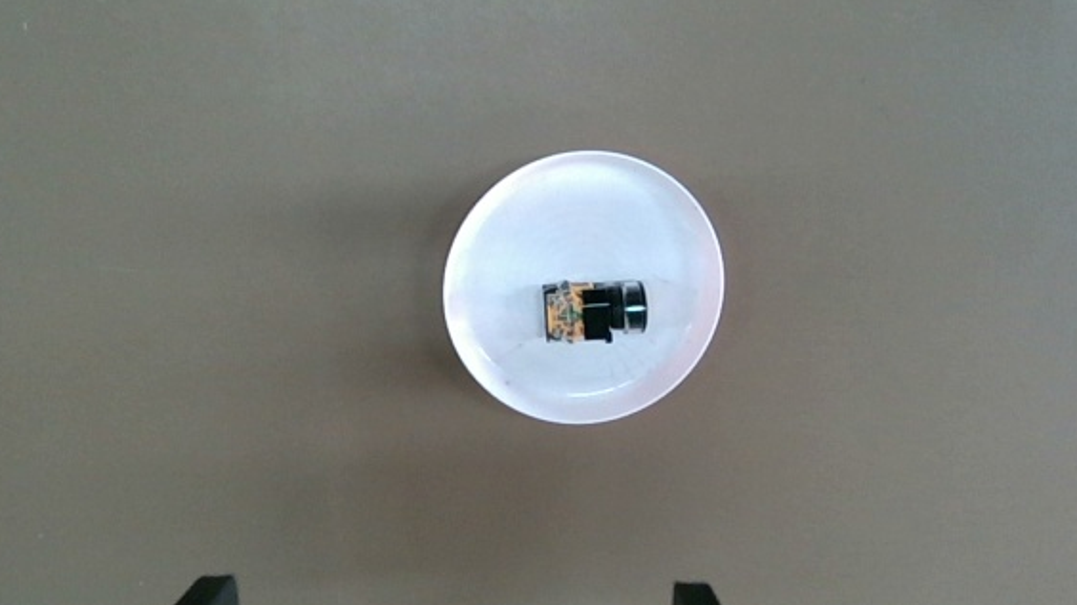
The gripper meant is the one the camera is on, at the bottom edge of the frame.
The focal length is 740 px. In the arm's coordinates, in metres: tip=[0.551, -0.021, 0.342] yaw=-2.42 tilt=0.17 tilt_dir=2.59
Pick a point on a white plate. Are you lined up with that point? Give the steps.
White plate: pixel (589, 214)
Spot straight below the gripper: (461, 280)
Offset right in the image ≈ 0.084 m
Offset up in the image ≈ 0.041 m
Image right, in the arm's axes = (cos(yaw), sin(yaw)) = (cos(-2.42), sin(-2.42)) = (-0.751, -0.661)
Image up, in the arm's axes = (-sin(yaw), cos(yaw)) = (0.661, -0.751)
Move = offset right × image right + offset up × image up = 0.084 × (-0.751, -0.661) + 0.041 × (0.661, -0.751) = (-0.036, -0.086) m
Target = tip + move = (0.551, -0.021) + (-0.036, -0.086) = (0.515, -0.107) m
Distance to move = √((-0.036)² + (-0.086)²) = 0.093 m
Lined up (within 0.02 m)? 0.093 ≥ 0.02, so no
